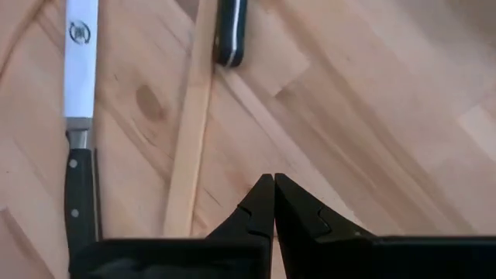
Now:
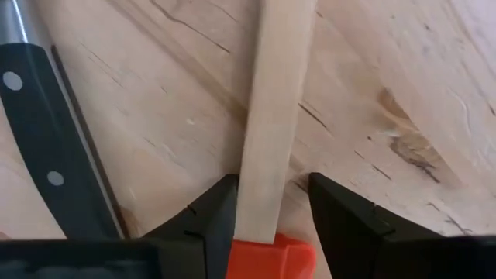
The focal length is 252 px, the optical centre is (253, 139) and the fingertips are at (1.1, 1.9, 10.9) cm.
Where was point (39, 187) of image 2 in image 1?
[66, 216]
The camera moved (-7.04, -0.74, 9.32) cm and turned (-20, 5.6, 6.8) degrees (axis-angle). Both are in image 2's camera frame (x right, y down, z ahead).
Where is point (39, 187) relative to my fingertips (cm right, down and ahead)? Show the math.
Same point in image 1: (66, 216)
Lens distortion: small, but the shift is too small to rely on once the turn is undone
Depth ≈ 9.2 cm
Right of the camera = (x - centre x) · depth / focal length = (39 - 253) · 9.2 / 252 = -7.8 cm
Down from the camera = (y - centre y) · depth / focal length = (187 - 139) · 9.2 / 252 = 1.8 cm
From the fingertips = (right, down, depth) - fingertips = (-7.8, 1.8, 9.2) - (1.1, 1.9, 10.9) = (-8.9, -0.1, -1.7) cm
Between the fingers? no
